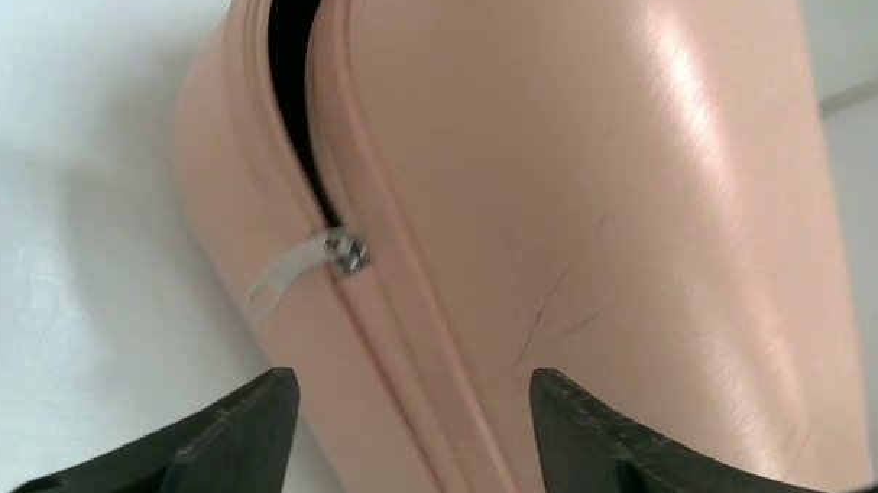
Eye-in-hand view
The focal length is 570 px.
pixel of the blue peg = no blue peg visible
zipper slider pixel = x=349, y=256
